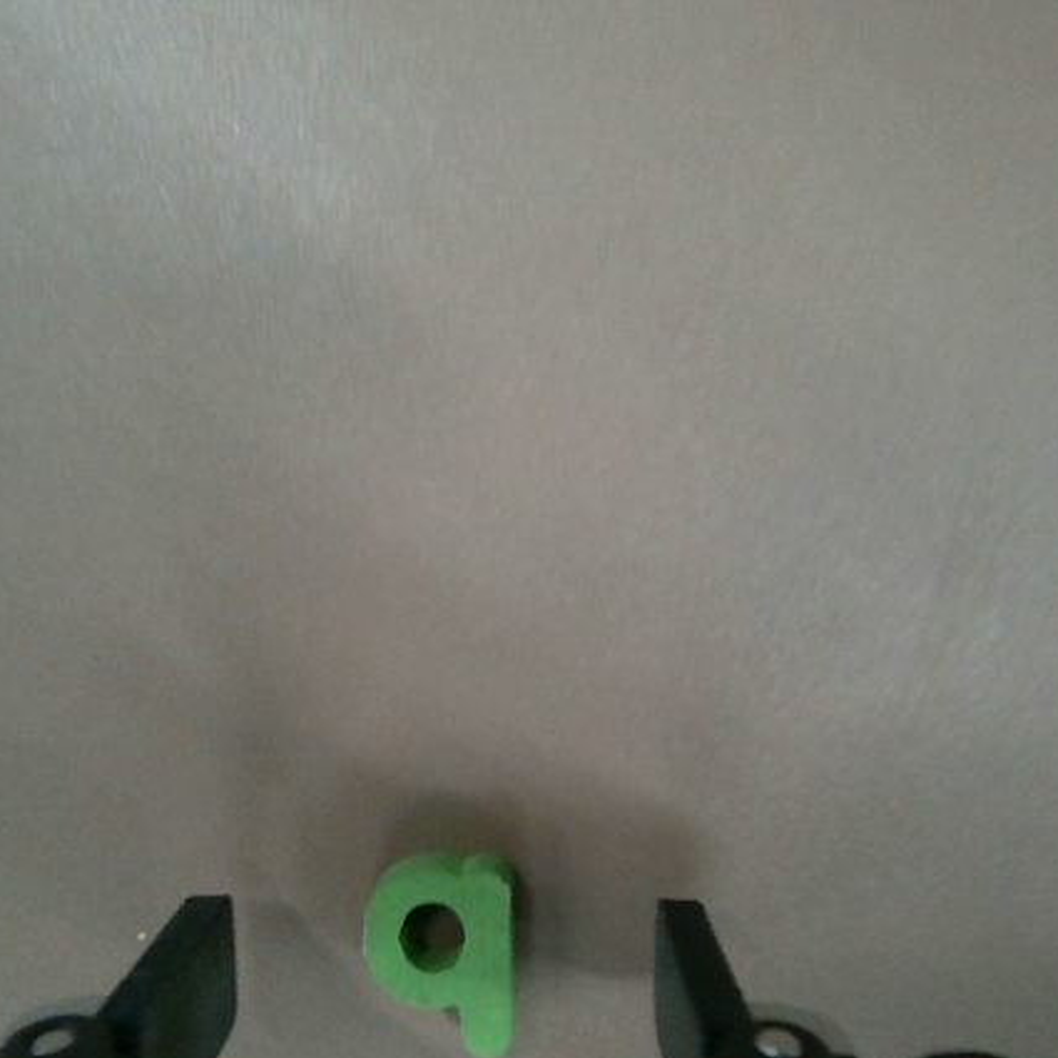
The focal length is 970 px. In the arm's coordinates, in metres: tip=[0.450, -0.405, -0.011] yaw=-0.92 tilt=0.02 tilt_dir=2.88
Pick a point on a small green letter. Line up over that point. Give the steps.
Small green letter: pixel (431, 897)
Where the gripper would land: (442, 972)
Gap right in the image ≈ 0.000 m
Gap up in the image ≈ 0.019 m
Image right, in the arm's axes = (cos(yaw), sin(yaw)) = (cos(-0.92), sin(-0.92)) = (0.606, -0.796)
Image up, in the arm's axes = (-sin(yaw), cos(yaw)) = (0.796, 0.606)
Move = gap right × image right + gap up × image up = 0.000 × (0.606, -0.796) + 0.019 × (0.796, 0.606) = (0.015, 0.012) m
Target = tip + move = (0.450, -0.405) + (0.015, 0.012) = (0.465, -0.393) m
Length of the move = √(0.015² + 0.012²) = 0.019 m
Lined up to begin with (within 0.02 m)? 0.019 < 0.02, so yes
